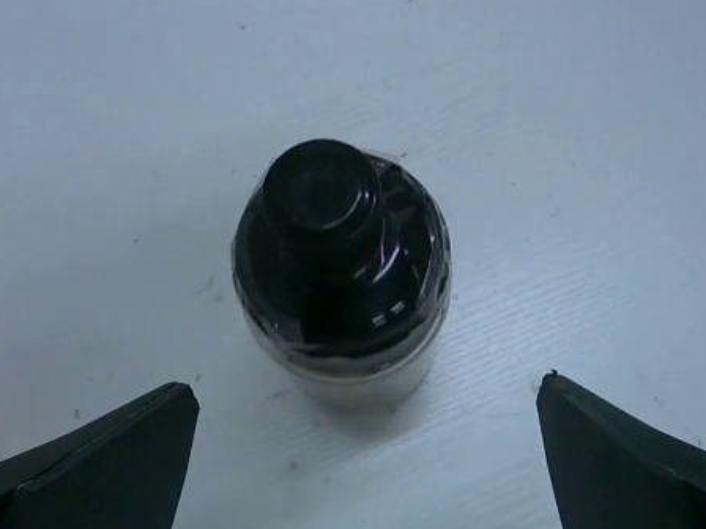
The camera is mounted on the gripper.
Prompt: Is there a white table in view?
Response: Yes

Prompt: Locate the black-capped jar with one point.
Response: <341, 270>

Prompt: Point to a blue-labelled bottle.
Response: Not in the image

